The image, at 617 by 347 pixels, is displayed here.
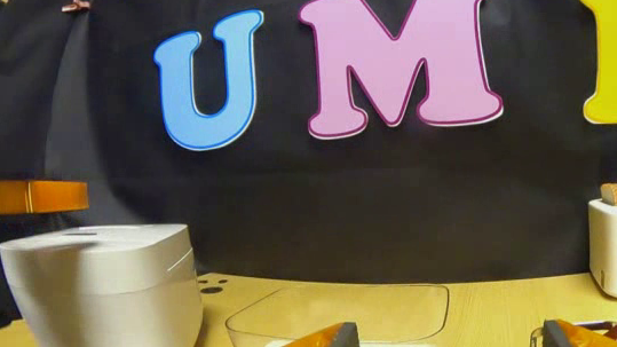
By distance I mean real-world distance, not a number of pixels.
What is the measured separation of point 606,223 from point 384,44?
0.515m

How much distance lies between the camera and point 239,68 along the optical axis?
737 mm

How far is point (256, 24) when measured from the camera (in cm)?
71.0

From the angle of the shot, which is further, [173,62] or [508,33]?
[173,62]

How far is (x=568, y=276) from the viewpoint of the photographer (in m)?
0.555

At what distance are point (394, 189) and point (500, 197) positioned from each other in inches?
7.89

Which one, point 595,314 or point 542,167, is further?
point 542,167

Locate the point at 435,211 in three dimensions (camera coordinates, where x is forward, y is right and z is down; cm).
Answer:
(65.7, 23.5, 8.2)

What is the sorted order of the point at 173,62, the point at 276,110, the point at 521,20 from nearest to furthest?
1. the point at 521,20
2. the point at 276,110
3. the point at 173,62

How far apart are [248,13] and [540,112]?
62.1 cm

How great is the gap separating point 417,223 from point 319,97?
0.329 metres

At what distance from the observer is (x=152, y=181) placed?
0.915 m

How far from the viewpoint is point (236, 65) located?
2.427 feet

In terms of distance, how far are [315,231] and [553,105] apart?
54.1 cm

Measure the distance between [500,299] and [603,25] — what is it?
0.581 metres

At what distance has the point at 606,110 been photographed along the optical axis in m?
0.464

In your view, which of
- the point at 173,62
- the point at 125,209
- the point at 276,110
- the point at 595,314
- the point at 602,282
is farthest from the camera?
the point at 125,209

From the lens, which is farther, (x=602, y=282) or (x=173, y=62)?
(x=173, y=62)

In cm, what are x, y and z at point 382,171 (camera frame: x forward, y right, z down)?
(67.6, 13.8, -0.5)

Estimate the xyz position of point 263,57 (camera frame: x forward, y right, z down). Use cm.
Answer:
(71.9, -10.4, -25.9)

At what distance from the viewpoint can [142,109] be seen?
892mm

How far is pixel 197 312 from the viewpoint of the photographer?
1.626 feet

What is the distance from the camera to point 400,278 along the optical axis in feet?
2.383
